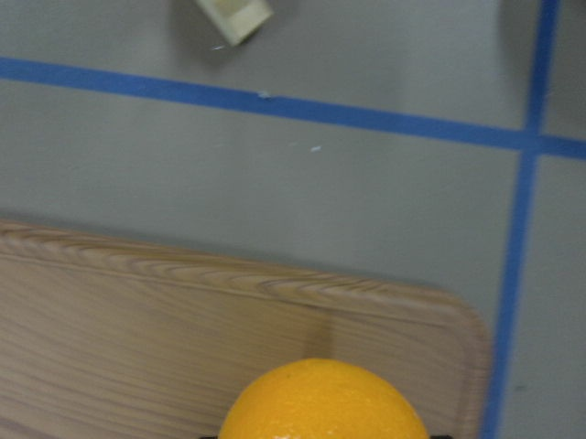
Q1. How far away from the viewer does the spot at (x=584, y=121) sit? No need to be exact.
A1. 22 centimetres

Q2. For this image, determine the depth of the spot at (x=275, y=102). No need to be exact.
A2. 21 centimetres

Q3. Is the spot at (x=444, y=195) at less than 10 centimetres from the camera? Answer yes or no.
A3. no

